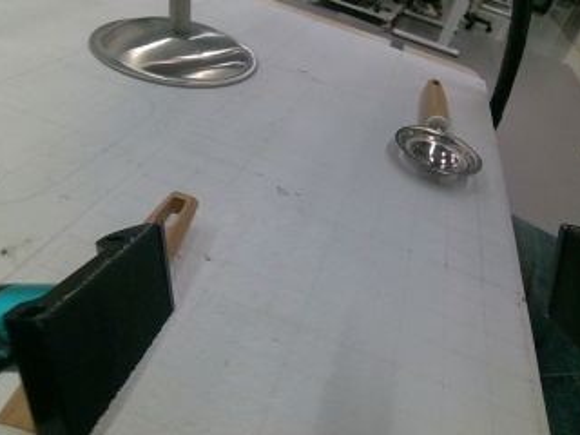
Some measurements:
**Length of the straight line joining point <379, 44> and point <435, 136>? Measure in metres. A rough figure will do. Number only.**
0.26

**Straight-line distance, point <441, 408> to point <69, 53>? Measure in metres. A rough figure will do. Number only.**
0.37

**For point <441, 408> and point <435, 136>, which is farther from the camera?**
point <435, 136>

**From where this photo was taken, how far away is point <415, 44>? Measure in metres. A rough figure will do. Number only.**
2.57

